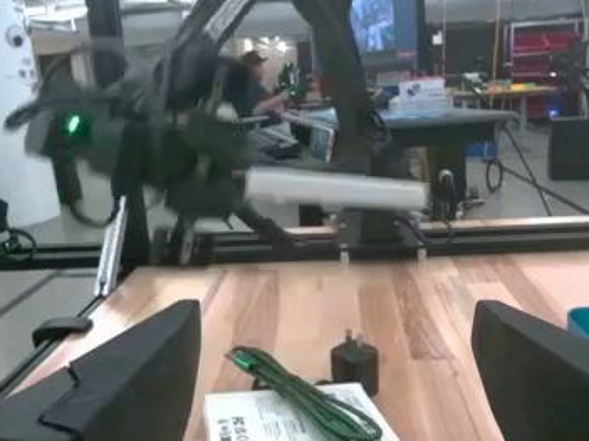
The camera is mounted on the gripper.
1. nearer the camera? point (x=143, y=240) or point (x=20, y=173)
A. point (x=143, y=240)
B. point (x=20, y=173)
A
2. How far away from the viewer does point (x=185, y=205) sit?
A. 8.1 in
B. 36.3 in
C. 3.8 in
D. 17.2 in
D
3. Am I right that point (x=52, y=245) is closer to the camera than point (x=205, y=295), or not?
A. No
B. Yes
A
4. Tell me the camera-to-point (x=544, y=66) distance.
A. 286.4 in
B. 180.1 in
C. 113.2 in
B
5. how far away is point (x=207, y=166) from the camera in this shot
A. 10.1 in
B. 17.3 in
B
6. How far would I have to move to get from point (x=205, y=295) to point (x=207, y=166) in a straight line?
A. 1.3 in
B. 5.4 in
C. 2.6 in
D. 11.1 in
D
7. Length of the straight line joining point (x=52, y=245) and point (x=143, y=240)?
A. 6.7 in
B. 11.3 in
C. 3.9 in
A
